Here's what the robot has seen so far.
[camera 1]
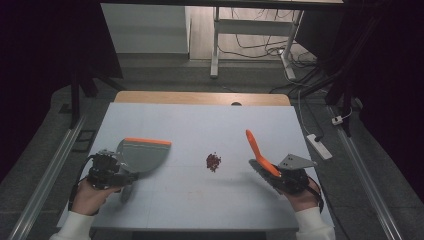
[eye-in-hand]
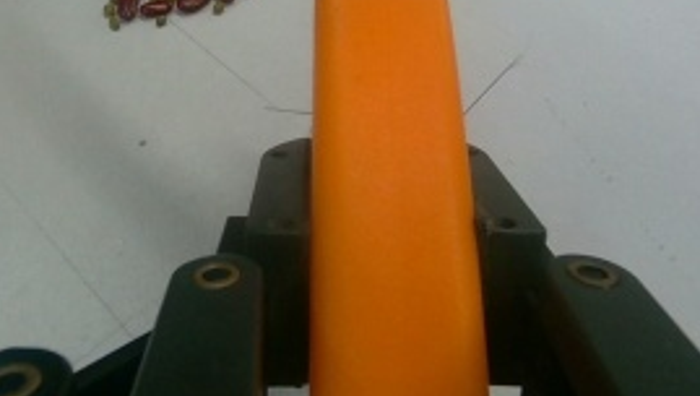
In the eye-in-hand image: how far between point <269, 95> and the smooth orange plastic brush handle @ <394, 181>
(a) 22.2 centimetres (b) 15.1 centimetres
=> b
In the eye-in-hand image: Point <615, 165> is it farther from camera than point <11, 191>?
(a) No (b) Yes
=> b
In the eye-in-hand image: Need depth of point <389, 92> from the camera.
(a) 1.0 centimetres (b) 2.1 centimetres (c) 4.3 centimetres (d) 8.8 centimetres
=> d
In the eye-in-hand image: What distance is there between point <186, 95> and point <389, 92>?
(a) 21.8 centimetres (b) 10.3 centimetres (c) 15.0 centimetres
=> c
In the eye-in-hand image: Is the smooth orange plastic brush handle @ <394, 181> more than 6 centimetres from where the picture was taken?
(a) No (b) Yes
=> b
